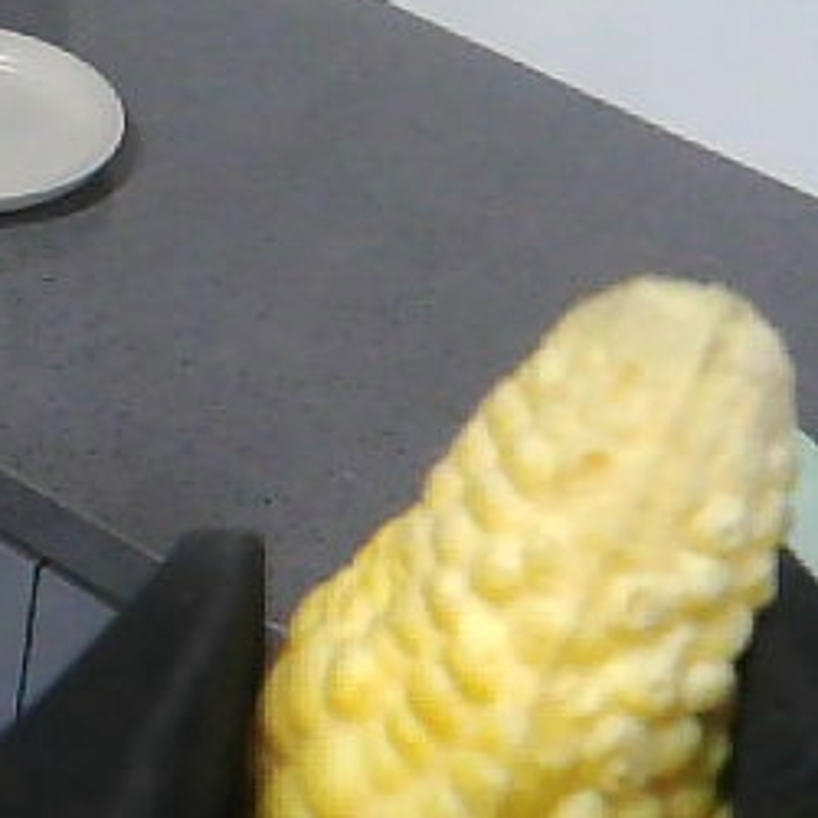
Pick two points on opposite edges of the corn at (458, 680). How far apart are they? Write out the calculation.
Real size ≈ 3.1 cm
Endpoints: (282, 653), (729, 723)
Size in pixels = √((729 − 282)² + (723 − 653)²) = 452 px
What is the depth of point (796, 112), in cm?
118.2
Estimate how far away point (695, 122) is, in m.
1.223
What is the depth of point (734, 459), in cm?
10.6
